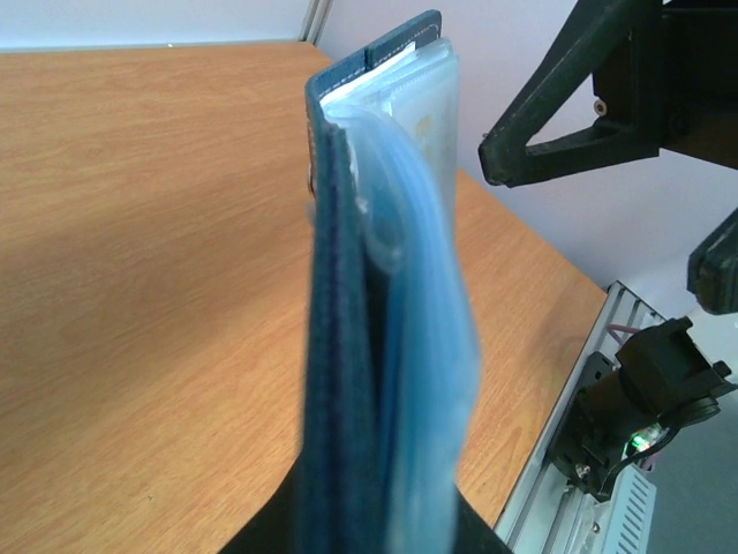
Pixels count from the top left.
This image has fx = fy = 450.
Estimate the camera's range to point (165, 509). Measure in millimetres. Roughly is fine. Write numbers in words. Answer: Two hundred ninety-two millimetres.
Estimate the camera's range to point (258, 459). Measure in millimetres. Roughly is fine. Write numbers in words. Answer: Three hundred thirty-five millimetres.
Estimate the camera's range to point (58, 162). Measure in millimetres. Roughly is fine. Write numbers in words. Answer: Four hundred thirty-five millimetres.
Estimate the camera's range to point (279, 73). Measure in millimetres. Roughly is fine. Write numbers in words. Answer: Seven hundred twenty-nine millimetres.
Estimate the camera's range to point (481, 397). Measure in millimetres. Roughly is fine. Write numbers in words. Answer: Four hundred sixty-three millimetres.
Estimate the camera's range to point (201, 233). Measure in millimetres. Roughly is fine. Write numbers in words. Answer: Four hundred fifty-one millimetres.
